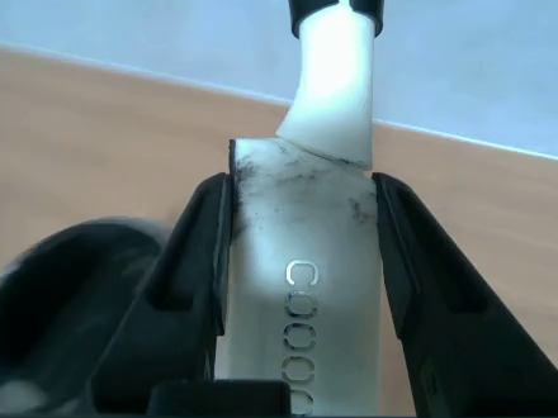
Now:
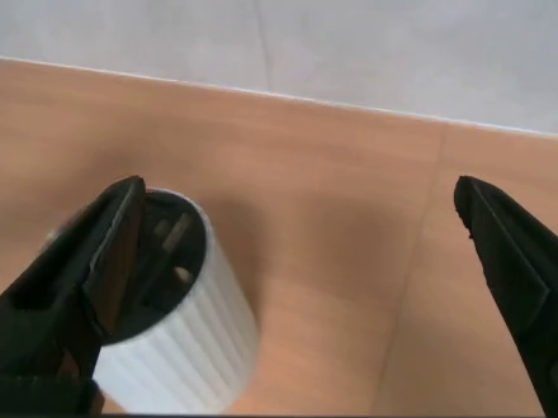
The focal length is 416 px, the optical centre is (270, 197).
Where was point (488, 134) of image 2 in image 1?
[503, 157]
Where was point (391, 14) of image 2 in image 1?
[408, 22]
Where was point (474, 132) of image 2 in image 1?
[488, 153]
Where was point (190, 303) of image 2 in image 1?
hidden
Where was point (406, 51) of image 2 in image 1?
[421, 63]
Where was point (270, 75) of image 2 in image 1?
[271, 78]
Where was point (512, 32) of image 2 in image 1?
[541, 50]
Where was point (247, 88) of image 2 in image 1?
[245, 90]
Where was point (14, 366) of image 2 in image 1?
on the gripper
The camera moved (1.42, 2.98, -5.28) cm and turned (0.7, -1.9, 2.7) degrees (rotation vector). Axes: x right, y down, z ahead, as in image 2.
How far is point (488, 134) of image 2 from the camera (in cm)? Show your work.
In image 1: (503, 157)
Lens distortion: small
Corrected for the turn = (503, 157) rotated by (-0.7, 1.9, -2.7) degrees = (519, 150)
Disparity in x = 519 − 488 = 31 px
Pixels from centre = 519 − 270 = 249 px
Depth = (focal length × move right − pixels from centre × move ahead) ÷ disparity = (416 × 1.42 − 249 × (-5.28)) ÷ 31 = (590.72 − (-1314.72)) ÷ 31 = 1905.44 ÷ 31 = 61.5 cm
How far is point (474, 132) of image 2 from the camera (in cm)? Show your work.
In image 1: (488, 153)
Lens distortion: small
Corrected for the turn = (488, 153) rotated by (-0.7, 1.9, -2.7) degrees = (503, 147)
Disparity in x = 503 − 474 = 29 px
Pixels from centre = 503 − 270 = 233 px
Depth = (focal length × move right − pixels from centre × move ahead) ÷ disparity = (416 × 1.42 − 233 × (-5.28)) ÷ 29 = (590.72 − (-1230.24)) ÷ 29 = 1820.96 ÷ 29 = 62.8 cm
